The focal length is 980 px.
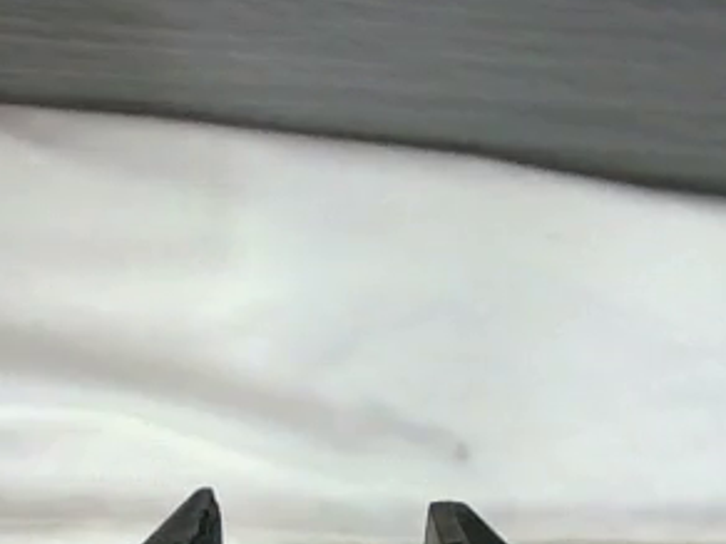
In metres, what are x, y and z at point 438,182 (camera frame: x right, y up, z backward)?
(0.021, 0.024, -0.272)

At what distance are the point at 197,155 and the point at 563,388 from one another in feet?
0.447

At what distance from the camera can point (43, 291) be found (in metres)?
0.247

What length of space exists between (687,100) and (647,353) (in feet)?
0.259

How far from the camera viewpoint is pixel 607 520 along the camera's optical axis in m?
0.331

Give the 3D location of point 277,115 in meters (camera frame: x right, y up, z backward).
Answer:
(-0.022, 0.039, -0.255)

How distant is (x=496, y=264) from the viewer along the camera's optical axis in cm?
28.6

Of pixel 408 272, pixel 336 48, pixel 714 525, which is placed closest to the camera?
pixel 336 48

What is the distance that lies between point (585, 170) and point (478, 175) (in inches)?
1.39

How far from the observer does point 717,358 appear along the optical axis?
323 mm

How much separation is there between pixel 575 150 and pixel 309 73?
0.082 meters

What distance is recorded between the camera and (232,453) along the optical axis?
10.91 inches

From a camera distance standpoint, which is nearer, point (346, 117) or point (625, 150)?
point (346, 117)

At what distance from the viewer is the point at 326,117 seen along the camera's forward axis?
0.852ft

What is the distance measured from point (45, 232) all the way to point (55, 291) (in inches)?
0.61

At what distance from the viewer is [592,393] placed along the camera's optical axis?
0.312m

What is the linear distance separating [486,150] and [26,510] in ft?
0.531

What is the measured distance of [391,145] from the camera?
26.8 centimetres

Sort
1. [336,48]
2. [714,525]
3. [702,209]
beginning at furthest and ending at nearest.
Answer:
[714,525]
[702,209]
[336,48]

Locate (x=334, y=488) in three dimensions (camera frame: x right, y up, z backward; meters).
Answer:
(-0.009, -0.066, -0.291)

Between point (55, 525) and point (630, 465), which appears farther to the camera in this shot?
point (630, 465)

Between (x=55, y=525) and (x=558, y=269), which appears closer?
(x=55, y=525)

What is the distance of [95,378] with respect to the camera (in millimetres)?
258
